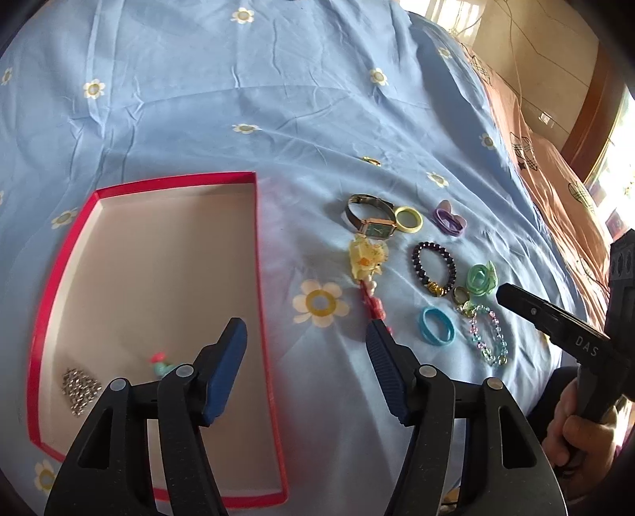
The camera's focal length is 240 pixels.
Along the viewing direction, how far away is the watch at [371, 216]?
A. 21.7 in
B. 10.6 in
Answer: B.
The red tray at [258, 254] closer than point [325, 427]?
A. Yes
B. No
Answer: B.
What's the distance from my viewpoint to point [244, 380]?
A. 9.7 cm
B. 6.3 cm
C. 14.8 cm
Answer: C.
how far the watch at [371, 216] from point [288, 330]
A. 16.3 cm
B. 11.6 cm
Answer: A.
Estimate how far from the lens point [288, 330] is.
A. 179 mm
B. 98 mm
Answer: A.
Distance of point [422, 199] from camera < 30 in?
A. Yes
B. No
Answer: A.
